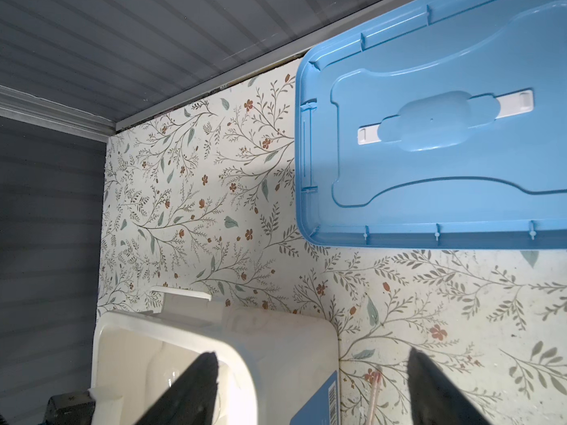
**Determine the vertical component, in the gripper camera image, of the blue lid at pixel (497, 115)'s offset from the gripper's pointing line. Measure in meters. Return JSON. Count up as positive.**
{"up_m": 0.048}

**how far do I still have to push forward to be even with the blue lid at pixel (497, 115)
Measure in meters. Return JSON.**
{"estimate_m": 0.201}

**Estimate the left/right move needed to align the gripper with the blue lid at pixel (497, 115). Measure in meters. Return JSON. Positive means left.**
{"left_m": -0.176}

